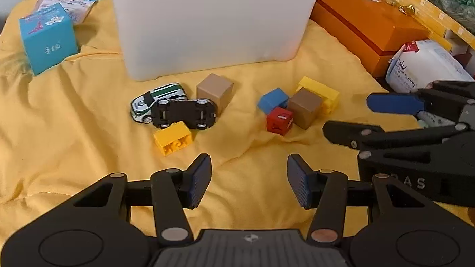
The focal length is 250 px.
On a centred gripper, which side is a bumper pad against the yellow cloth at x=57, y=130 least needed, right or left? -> Right.
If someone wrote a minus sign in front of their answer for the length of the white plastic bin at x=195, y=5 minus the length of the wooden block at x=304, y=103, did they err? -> Yes.
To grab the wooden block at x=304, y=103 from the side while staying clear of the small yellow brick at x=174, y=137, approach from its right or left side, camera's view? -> Right.
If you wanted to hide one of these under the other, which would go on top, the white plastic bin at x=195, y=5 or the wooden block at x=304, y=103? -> The white plastic bin.
